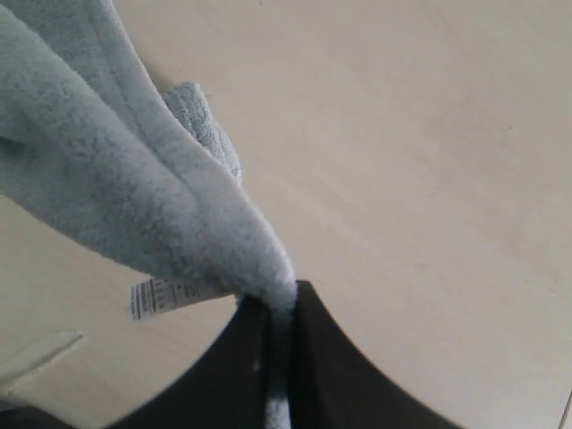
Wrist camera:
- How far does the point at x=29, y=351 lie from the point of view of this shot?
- about 28.5 centimeters
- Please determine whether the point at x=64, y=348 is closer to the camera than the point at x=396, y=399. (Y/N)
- N
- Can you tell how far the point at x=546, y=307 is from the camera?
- about 44.1 centimeters
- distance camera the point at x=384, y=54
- about 40.5 centimeters
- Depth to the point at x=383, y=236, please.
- about 38.5 centimeters
